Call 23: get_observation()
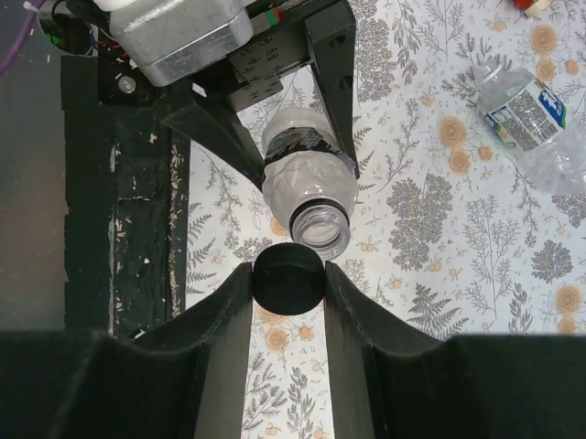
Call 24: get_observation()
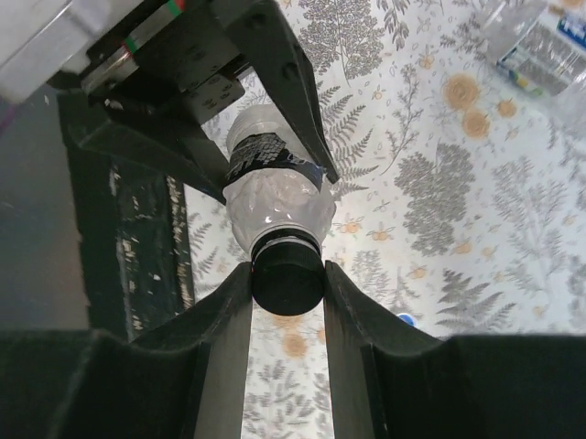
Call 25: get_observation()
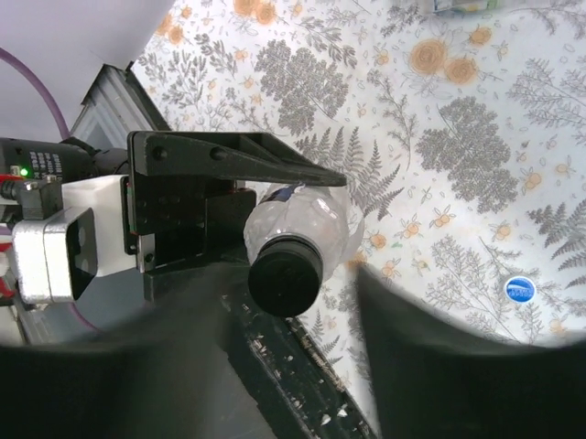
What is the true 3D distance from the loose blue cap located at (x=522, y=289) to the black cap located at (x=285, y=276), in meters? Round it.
about 0.33 metres
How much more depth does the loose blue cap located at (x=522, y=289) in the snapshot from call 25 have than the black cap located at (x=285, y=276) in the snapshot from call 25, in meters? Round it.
about 0.22 metres
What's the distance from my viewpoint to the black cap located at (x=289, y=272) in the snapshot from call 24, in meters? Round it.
about 0.13 metres
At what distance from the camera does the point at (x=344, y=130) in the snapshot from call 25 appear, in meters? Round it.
about 0.46 metres
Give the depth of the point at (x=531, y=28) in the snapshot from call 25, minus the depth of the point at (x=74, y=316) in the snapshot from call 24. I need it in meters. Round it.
-0.09 metres
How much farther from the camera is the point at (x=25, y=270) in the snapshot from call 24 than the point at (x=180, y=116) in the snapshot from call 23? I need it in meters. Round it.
0.28 metres
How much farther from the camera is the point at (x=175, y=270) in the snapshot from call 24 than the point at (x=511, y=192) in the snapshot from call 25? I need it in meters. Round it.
0.07 metres
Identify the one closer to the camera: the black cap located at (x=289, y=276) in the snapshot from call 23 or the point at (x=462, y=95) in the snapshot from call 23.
the black cap located at (x=289, y=276) in the snapshot from call 23
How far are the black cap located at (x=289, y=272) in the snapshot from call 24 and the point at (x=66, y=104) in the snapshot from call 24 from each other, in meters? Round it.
about 0.46 metres
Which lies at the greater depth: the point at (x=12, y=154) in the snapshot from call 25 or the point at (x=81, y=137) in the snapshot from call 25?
the point at (x=81, y=137) in the snapshot from call 25
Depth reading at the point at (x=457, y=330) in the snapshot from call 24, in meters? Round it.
about 0.42 metres
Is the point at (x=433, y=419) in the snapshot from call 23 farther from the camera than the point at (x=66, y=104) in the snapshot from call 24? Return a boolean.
false
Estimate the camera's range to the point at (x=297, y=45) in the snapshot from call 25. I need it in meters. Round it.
about 0.48 metres
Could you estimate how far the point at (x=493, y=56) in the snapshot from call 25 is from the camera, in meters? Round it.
about 0.38 metres
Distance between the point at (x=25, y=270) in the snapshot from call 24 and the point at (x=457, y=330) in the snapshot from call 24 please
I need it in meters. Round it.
about 0.54 metres
